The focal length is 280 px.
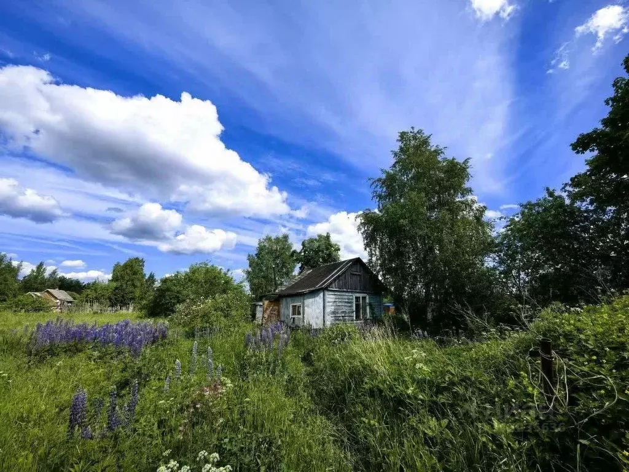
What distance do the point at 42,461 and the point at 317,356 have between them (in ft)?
19.2

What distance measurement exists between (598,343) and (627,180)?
1340 centimetres

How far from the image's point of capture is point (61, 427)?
3.16 m

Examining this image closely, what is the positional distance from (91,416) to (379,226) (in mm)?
17293

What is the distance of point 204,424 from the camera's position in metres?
3.28

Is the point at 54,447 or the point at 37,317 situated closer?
the point at 54,447

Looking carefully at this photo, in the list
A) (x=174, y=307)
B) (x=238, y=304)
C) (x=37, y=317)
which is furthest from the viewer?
(x=174, y=307)

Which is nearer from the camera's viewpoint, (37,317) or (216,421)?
(216,421)

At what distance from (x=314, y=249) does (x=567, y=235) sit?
2755cm

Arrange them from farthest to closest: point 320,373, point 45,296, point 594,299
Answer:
point 45,296
point 594,299
point 320,373

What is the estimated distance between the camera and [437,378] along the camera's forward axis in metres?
4.23

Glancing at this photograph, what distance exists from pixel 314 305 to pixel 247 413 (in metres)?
14.9

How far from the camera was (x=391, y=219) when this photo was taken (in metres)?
17.8

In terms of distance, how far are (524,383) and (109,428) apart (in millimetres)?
4584

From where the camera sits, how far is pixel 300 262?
40.4 meters

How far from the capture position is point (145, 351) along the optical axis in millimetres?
6609

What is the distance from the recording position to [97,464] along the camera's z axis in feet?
6.95

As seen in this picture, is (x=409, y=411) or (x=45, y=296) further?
(x=45, y=296)

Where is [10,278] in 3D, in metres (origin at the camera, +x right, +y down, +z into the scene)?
(-51.04, 7.07, 46.81)

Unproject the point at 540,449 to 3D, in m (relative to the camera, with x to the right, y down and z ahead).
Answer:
(2.07, 1.96, 2.55)

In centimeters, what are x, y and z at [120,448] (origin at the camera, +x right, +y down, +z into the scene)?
(-181, 198, 260)

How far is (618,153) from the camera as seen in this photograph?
39.4 ft

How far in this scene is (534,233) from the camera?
14398 millimetres
